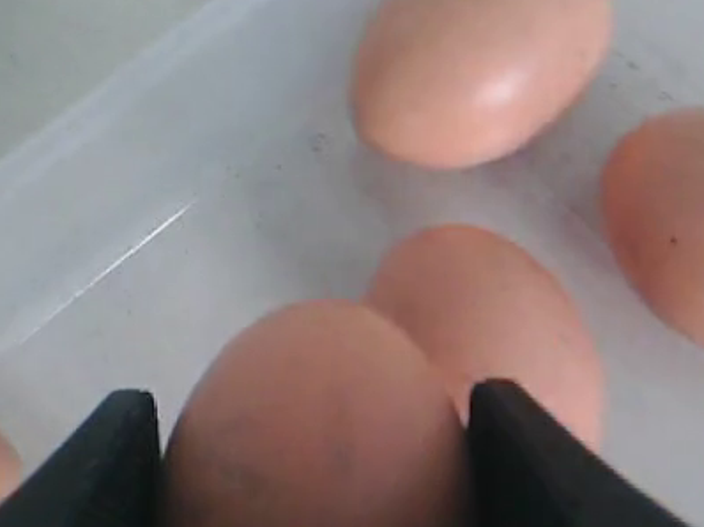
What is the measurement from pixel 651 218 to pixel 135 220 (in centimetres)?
11.4

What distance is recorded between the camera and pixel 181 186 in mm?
206

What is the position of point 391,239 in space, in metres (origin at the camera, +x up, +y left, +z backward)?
(0.006, -0.009, -0.204)

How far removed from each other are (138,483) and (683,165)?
0.361 ft

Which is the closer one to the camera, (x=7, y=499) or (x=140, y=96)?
(x=7, y=499)

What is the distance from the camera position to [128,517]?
101 mm

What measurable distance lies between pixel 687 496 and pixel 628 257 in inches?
2.42

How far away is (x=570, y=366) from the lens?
0.155 meters

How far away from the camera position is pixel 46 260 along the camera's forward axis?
0.203 m

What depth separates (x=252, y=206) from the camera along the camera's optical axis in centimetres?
20.6

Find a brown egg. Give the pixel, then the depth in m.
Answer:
(321, 488), 0.103 m

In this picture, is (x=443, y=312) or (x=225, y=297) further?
(x=225, y=297)

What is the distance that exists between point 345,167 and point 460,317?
0.065 m

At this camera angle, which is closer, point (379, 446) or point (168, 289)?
point (379, 446)

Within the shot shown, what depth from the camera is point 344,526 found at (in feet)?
0.332

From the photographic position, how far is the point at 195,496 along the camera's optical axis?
10.7 centimetres

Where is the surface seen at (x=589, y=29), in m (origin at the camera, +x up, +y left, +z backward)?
(0.045, -0.045, -0.167)

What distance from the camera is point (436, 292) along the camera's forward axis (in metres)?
0.158
